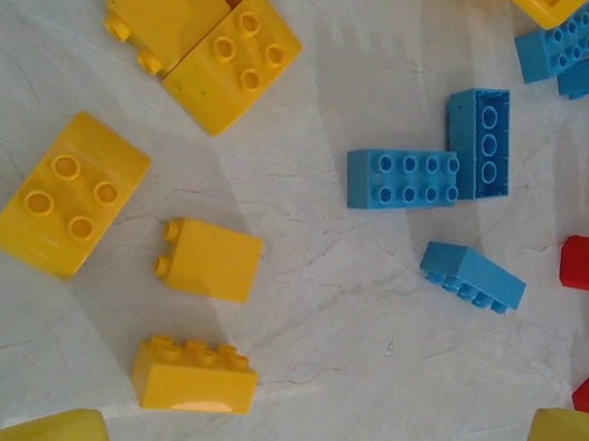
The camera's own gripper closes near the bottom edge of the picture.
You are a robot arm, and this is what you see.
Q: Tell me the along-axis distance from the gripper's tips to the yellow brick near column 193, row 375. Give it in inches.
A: Approximately 3.0 in
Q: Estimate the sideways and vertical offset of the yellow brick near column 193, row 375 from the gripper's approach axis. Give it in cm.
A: Left: 5.1 cm, down: 4.9 cm
